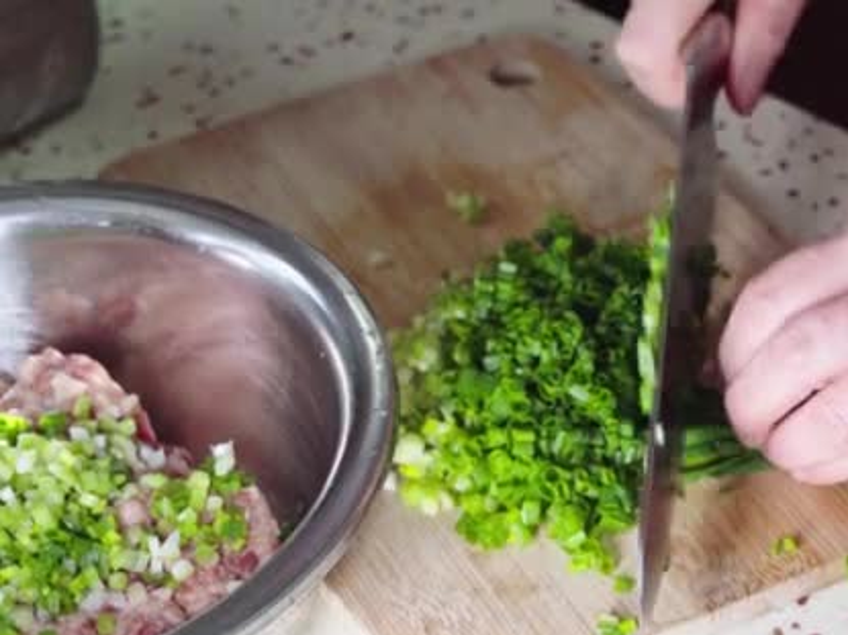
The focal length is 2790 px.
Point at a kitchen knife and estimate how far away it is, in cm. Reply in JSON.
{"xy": [681, 299], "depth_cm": 85.3}
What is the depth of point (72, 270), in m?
0.91
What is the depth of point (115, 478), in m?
0.86
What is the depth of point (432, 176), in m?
1.03
